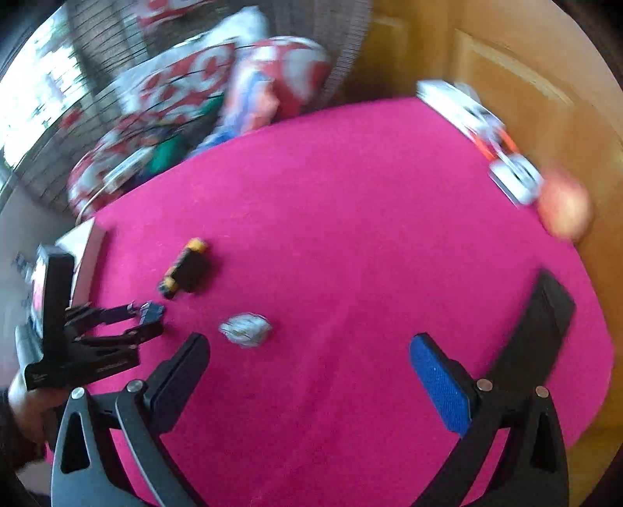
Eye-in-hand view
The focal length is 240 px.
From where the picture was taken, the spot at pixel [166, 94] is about 52.4 cm away.
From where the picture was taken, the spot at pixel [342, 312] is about 21.4 cm away.
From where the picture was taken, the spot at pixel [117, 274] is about 28.7 cm away.
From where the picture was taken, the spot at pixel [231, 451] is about 16.8 cm away.
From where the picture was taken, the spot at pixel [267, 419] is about 18.0 cm away.
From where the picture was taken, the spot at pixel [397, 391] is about 17.4 cm away.
